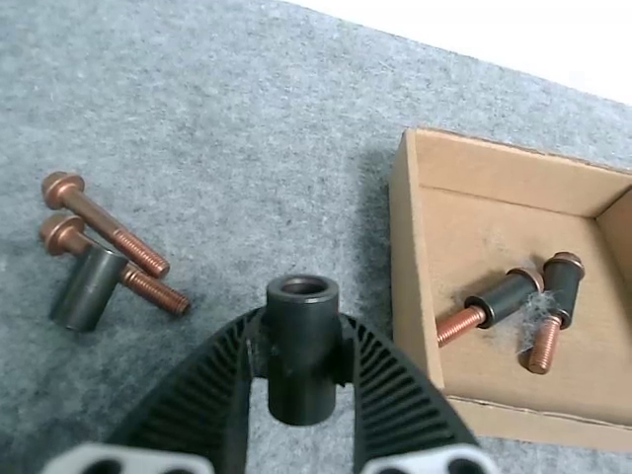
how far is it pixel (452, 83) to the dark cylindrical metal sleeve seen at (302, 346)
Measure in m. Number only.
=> 0.323
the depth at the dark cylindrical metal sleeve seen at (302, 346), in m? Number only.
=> 0.112
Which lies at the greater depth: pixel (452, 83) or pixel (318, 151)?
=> pixel (452, 83)
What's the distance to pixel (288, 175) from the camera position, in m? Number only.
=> 0.264
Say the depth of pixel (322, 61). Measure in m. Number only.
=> 0.350
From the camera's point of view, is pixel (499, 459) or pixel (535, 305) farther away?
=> pixel (535, 305)
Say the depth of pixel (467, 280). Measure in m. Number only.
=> 0.240
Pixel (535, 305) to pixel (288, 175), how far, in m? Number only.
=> 0.151
